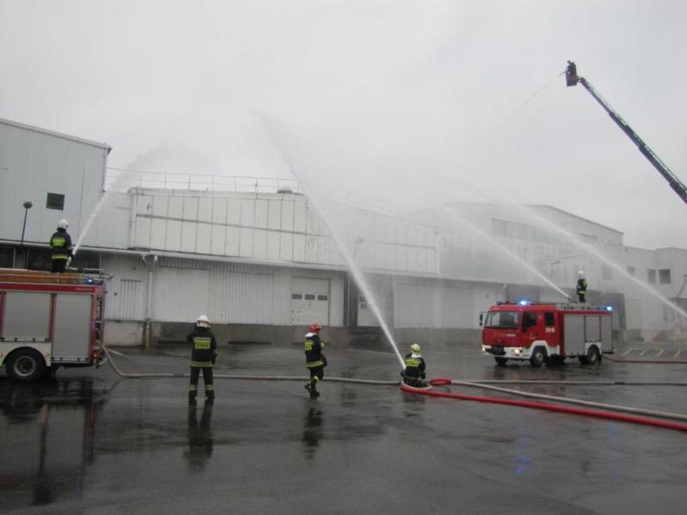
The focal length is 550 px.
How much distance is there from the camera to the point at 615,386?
1547 cm

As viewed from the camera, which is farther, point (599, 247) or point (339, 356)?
point (599, 247)

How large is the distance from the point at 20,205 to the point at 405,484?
22864 millimetres

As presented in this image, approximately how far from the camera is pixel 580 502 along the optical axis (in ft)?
18.0

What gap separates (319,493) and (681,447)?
18.6ft

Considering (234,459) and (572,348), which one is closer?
(234,459)

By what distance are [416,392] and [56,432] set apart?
771 cm

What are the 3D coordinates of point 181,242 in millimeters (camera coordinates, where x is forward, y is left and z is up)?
(27047, 7975, 743)

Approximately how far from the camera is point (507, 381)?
49.7 feet

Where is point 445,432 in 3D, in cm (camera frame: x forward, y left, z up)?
(873, -163, -278)

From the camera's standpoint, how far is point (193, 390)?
414 inches

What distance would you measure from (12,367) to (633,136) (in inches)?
1038

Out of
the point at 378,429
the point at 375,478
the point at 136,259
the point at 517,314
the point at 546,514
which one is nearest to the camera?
the point at 546,514

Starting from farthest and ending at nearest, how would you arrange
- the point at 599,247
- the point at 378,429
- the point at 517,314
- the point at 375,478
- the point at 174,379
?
the point at 599,247, the point at 517,314, the point at 174,379, the point at 378,429, the point at 375,478

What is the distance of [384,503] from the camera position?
208 inches

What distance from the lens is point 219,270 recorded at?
94.0ft

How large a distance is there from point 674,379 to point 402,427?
1294cm

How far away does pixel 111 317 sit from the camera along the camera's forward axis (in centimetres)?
2536

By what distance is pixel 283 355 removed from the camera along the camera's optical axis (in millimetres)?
23781

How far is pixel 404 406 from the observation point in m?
11.2

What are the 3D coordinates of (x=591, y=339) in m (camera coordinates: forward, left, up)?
(23.23, -10.50, -3.47)

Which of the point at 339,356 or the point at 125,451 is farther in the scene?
the point at 339,356

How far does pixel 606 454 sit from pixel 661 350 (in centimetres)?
3103
